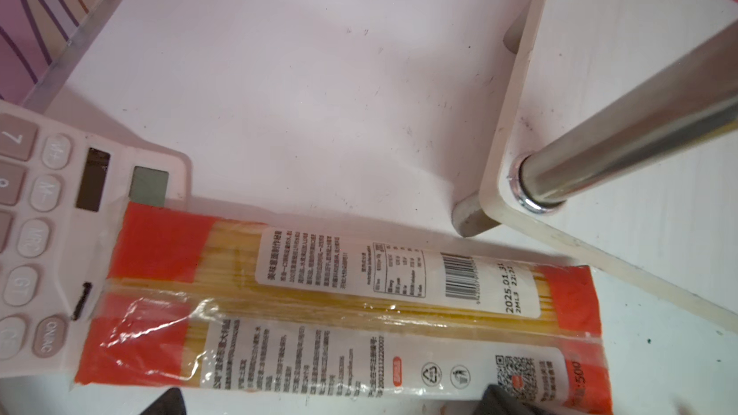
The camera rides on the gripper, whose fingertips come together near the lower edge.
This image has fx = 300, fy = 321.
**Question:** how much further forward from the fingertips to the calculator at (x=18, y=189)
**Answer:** 76 millimeters

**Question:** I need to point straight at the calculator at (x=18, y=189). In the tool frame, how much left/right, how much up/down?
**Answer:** Left 146 millimeters, up 43 millimeters

